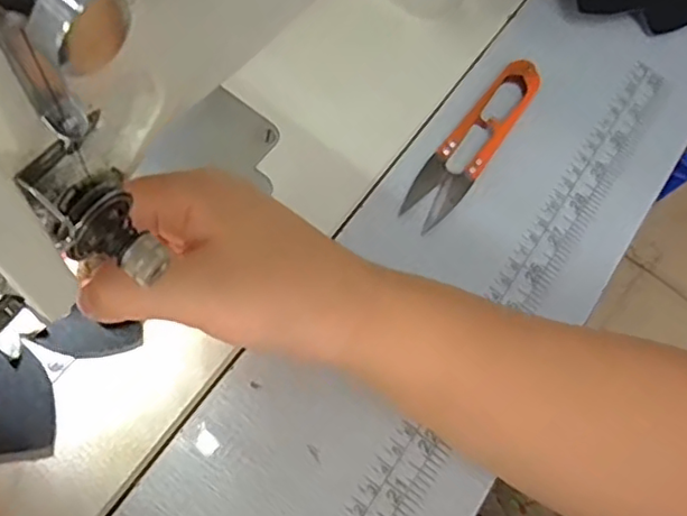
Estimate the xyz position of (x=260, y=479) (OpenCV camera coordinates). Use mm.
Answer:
(-35, 94, 284)

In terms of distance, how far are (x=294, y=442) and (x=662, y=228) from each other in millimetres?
1148

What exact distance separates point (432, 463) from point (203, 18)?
214mm

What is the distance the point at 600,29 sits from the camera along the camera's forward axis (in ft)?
1.306

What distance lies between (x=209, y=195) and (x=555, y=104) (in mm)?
219

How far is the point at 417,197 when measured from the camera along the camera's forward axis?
34.2 cm

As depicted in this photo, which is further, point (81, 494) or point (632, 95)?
point (632, 95)

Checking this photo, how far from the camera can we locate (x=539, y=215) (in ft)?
1.149

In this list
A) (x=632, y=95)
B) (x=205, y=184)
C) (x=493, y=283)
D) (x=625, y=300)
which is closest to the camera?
(x=205, y=184)

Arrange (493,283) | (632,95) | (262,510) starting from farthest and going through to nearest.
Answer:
(632,95) → (493,283) → (262,510)

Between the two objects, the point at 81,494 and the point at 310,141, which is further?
the point at 310,141

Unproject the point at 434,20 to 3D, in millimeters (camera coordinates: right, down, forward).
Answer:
(53, -138, 386)

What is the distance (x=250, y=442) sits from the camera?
288 millimetres

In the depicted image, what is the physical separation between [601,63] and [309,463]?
0.281 meters

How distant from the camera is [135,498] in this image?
274mm

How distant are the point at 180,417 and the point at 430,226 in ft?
0.498

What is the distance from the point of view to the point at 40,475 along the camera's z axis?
269 millimetres

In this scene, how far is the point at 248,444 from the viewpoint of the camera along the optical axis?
0.287m

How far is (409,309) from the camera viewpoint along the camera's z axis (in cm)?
24.8

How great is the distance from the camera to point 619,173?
369 mm

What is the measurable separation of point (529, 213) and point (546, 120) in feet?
0.191

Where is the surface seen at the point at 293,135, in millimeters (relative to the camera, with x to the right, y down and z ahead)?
(-26, -63, 344)

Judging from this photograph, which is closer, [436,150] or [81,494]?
[81,494]
